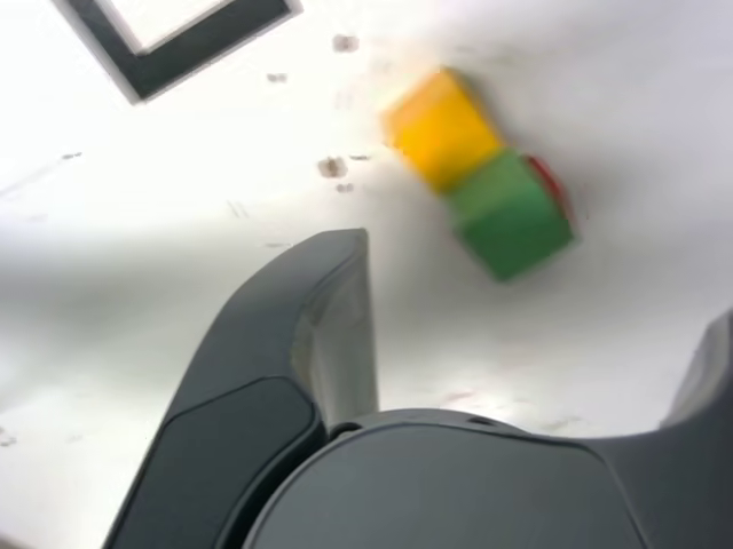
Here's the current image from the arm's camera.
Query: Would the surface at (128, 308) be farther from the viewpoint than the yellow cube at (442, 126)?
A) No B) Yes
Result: B) Yes
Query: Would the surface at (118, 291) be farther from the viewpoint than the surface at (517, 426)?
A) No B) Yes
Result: A) No
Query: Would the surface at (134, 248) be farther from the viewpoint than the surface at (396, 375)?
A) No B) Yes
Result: A) No
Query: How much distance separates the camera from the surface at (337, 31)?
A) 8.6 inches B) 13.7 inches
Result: A) 8.6 inches
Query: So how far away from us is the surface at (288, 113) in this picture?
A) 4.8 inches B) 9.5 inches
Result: B) 9.5 inches
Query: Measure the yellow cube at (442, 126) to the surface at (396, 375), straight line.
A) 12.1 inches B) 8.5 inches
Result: B) 8.5 inches
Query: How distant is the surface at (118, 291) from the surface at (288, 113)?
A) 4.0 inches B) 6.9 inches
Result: B) 6.9 inches
